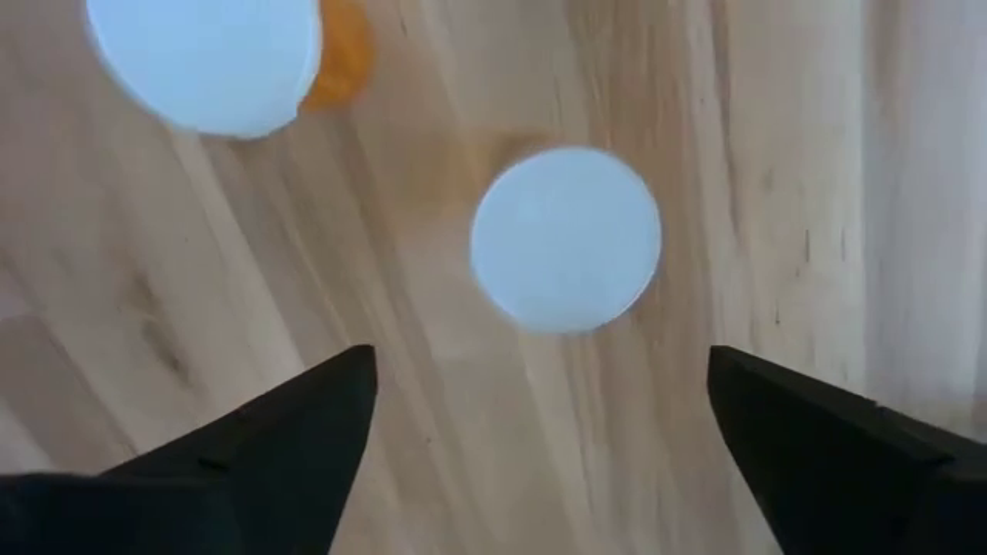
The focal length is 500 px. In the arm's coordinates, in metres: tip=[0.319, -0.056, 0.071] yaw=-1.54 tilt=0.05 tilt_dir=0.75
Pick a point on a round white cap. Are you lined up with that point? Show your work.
Round white cap: at (566, 239)
Going straight down, the gripper lands at: (544, 336)
Error right in the image ≈ 0.005 m
Error up in the image ≈ 0.024 m
Image right, in the arm's axes = (cos(yaw), sin(yaw)) = (cos(-1.54), sin(-1.54)) = (0.031, -1.000)
Image up, in the arm's axes = (-sin(yaw), cos(yaw)) = (1.000, 0.031)
Move = error right × image right + error up × image up = 0.005 × (0.031, -1.000) + 0.024 × (1.000, 0.031) = (0.024, -0.004) m
New position = tip + move = (0.319, -0.056) + (0.024, -0.004) = (0.343, -0.060) m
Distance to move = √(0.024² + (-0.004)²) = 0.024 m
Lined up (within 0.02 m)? 0.024 ≥ 0.02, so no
